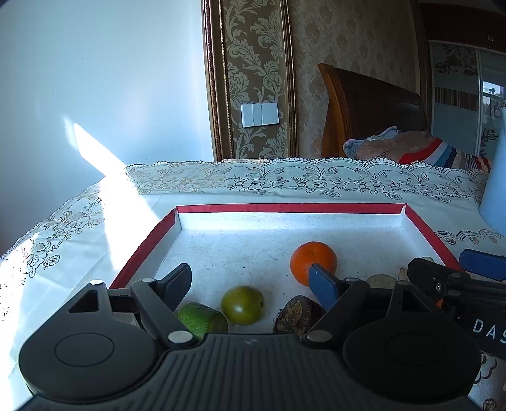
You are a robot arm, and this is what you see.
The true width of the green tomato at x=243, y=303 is 1.3 in.
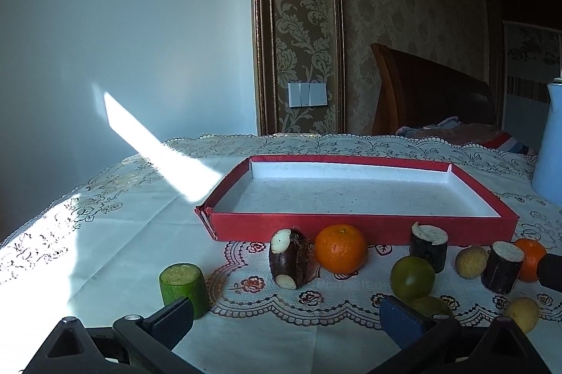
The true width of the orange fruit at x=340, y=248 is 1.6 in.
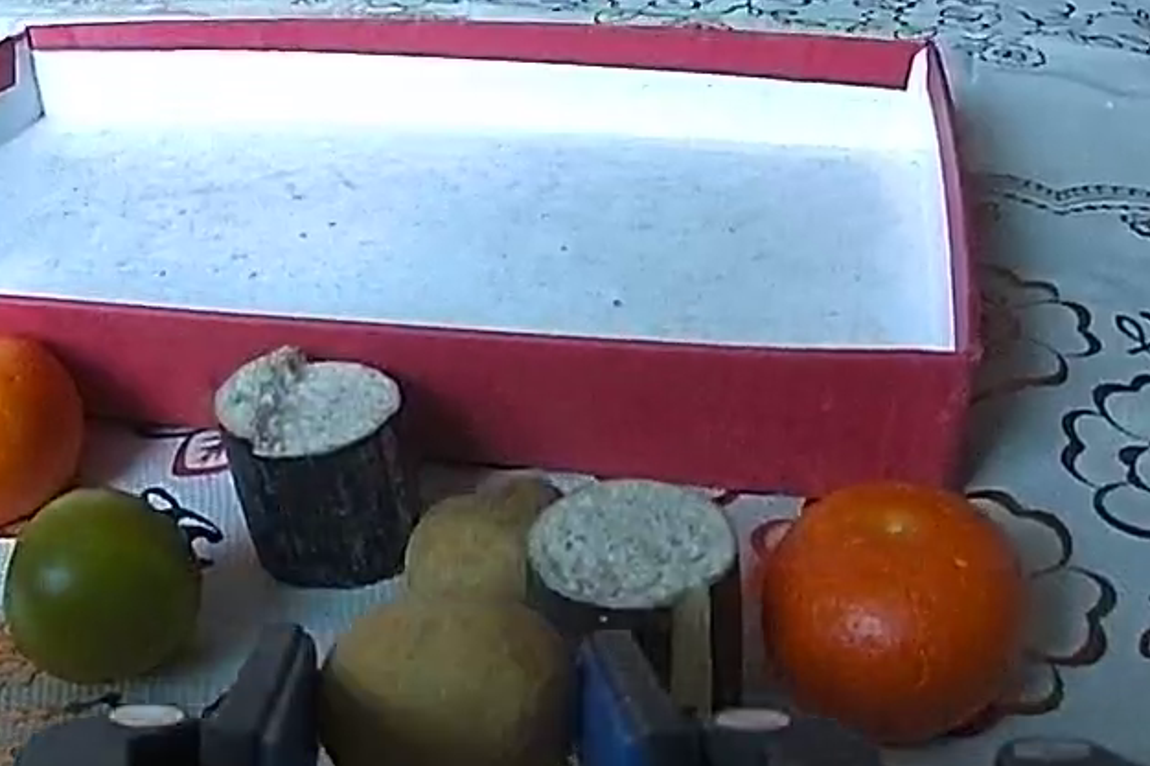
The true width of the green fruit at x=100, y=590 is 1.3 in.
